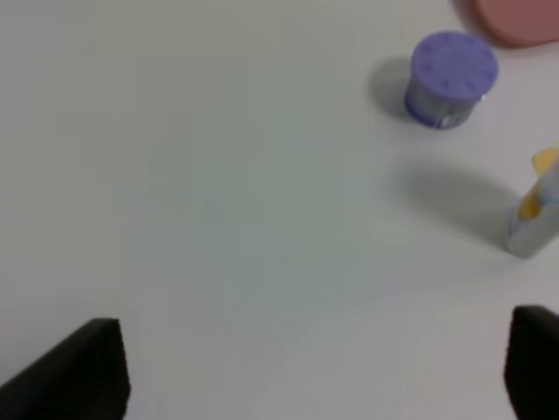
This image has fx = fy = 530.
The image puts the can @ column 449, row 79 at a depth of 45.7 centimetres.
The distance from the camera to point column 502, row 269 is 42.2 centimetres.
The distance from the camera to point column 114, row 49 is 53.2 centimetres.
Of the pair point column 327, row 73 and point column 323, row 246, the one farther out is point column 327, row 73.
